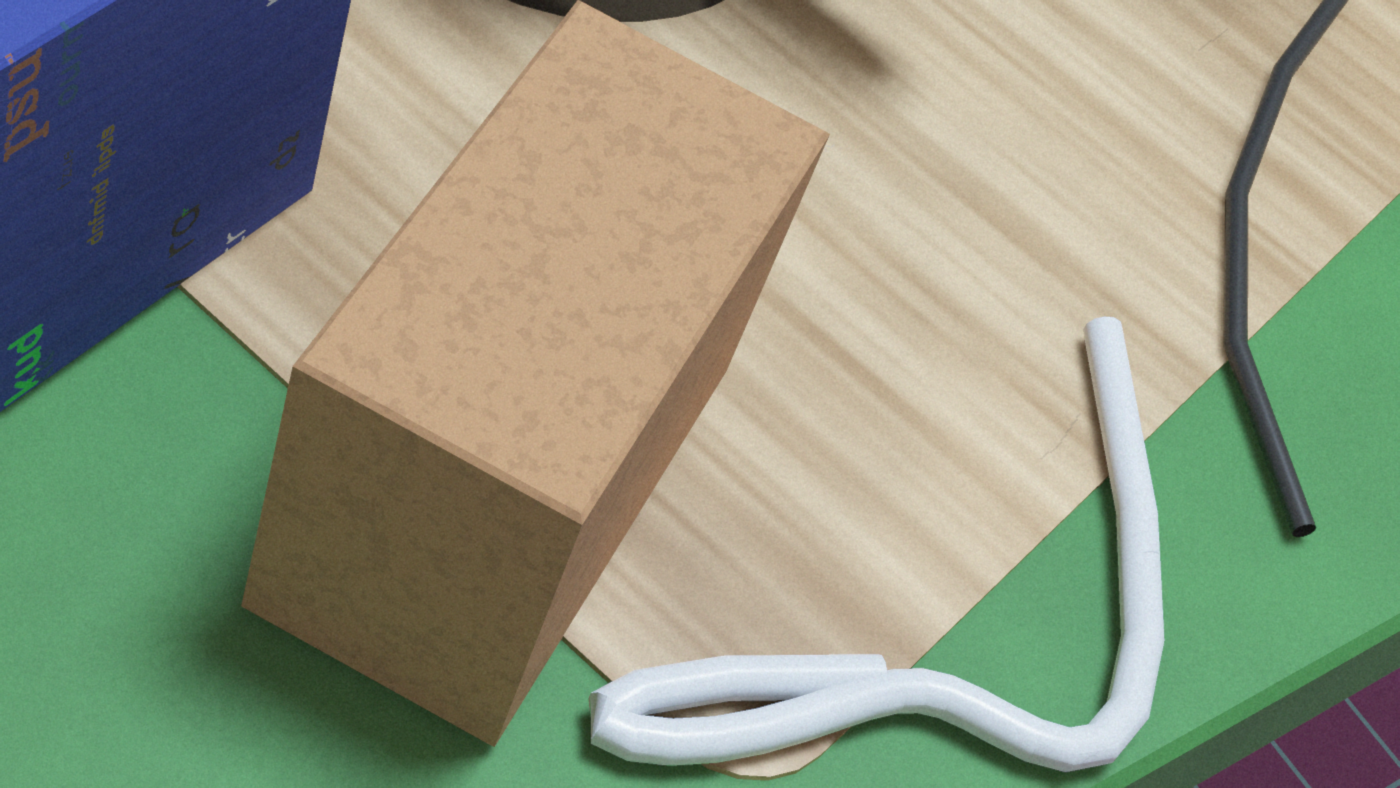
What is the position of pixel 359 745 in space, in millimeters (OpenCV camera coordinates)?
(-45, 47, 342)

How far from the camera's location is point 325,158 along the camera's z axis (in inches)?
15.67

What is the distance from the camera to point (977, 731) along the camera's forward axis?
362 millimetres

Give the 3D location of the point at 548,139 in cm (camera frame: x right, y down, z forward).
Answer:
(-2.0, -3.3, 33.5)

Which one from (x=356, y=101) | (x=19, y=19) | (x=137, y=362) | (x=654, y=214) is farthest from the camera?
(x=356, y=101)

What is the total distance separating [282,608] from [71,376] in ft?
0.17

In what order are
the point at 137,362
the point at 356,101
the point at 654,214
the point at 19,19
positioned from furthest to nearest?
the point at 356,101 → the point at 137,362 → the point at 654,214 → the point at 19,19

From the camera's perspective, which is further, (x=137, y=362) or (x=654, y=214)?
(x=137, y=362)

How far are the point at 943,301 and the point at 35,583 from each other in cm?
15.1

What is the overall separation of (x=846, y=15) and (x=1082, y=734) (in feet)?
0.47

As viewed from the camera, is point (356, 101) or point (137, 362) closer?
point (137, 362)

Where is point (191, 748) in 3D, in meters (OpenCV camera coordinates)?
(-0.066, 0.046, 0.335)

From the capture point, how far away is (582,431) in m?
0.31

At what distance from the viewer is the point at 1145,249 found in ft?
1.42

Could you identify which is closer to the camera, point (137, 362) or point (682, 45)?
point (137, 362)

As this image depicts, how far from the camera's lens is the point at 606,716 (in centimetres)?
34.6

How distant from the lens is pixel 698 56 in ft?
1.42

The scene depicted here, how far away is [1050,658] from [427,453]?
11.6cm

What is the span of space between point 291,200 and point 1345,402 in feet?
0.57

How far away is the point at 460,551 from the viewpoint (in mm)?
316

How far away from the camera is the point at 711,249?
1.085ft

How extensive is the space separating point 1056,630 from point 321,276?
12.2cm

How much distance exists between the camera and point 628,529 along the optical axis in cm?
37.0
